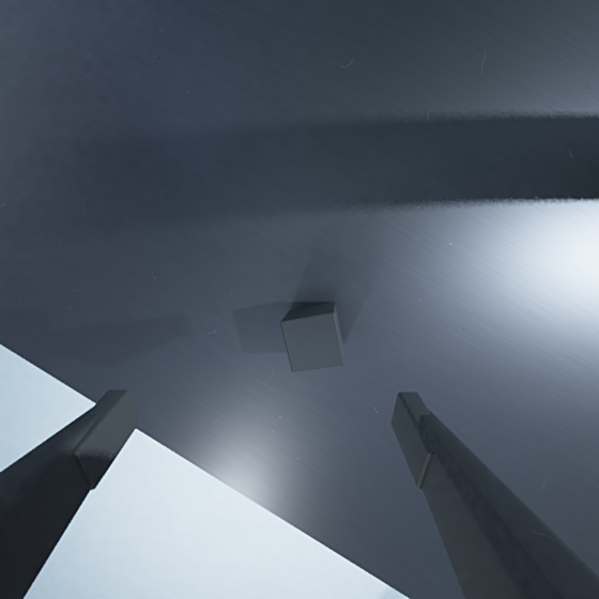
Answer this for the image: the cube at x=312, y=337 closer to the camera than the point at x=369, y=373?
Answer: Yes
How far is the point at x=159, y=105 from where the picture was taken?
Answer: It's about 21.0cm away.
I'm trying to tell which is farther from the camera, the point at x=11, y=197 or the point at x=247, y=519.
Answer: The point at x=247, y=519 is more distant.
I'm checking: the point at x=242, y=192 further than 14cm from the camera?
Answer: Yes
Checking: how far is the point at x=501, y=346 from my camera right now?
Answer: Maybe 20.8cm.
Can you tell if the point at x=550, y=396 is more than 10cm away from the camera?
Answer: Yes
